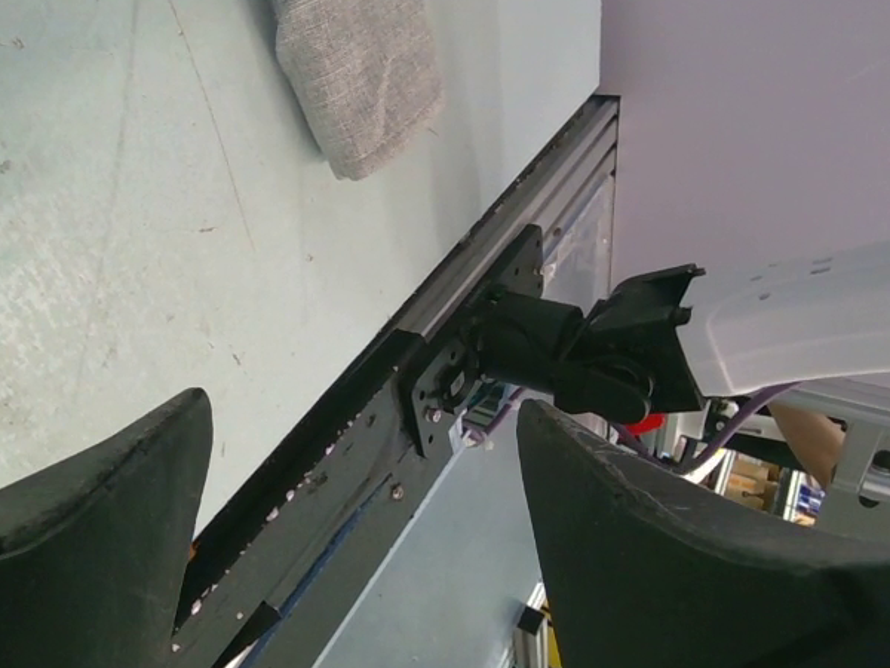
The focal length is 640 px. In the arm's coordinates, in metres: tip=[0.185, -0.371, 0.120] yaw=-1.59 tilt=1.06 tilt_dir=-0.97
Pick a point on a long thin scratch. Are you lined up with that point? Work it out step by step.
Long thin scratch: at (177, 28)
Going straight down, the gripper lands at: (88, 325)
Error right in the picture ≈ 0.046 m
Error up in the picture ≈ 0.092 m
Picture right, in the arm's axes = (cos(yaw), sin(yaw)) = (cos(-1.59), sin(-1.59)) = (-0.019, -1.000)
Picture up, in the arm's axes = (-sin(yaw), cos(yaw)) = (1.000, -0.019)
Move = error right · picture right + error up · picture up = 0.046 · (-0.019, -1.000) + 0.092 · (1.000, -0.019) = (0.091, -0.048) m
Target = tip + move = (0.185, -0.371) + (0.091, -0.048) = (0.276, -0.419) m
Length of the move = √(0.091² + (-0.048)²) = 0.103 m
Lined up (within 0.02 m)? 0.103 ≥ 0.02, so no
